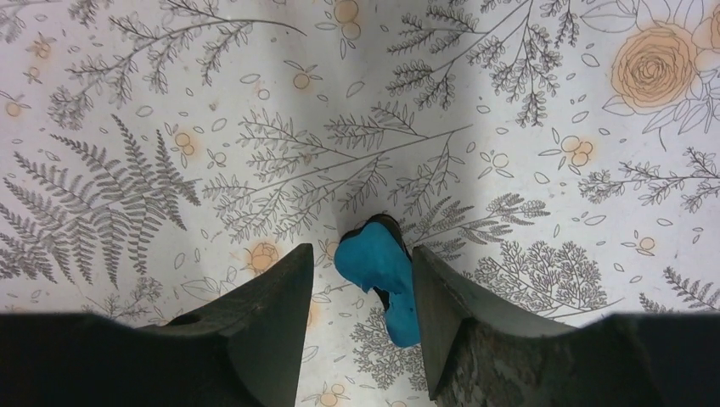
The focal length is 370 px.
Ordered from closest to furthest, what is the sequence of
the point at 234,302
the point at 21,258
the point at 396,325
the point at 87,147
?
the point at 234,302
the point at 396,325
the point at 87,147
the point at 21,258

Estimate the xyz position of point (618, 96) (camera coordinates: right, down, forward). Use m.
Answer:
(0.130, -0.057, 0.186)

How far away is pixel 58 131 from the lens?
0.715ft

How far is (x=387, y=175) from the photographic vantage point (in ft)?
0.676

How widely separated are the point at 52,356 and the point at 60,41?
0.249 m

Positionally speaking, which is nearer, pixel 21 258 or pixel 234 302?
pixel 234 302

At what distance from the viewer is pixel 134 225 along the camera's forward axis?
228 mm

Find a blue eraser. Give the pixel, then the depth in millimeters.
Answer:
[382, 275], 185 millimeters

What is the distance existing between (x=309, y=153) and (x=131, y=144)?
107mm

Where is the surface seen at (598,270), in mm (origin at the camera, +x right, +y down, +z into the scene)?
(133, 36, 207)

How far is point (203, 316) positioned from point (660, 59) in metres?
0.229

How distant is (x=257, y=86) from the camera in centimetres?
20.1

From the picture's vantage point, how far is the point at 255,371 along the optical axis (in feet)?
0.239

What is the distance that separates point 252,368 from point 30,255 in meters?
0.260

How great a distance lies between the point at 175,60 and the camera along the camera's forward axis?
7.96 inches

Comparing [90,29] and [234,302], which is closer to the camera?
[234,302]

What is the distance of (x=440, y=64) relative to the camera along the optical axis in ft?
0.624

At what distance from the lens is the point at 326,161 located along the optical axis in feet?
0.680
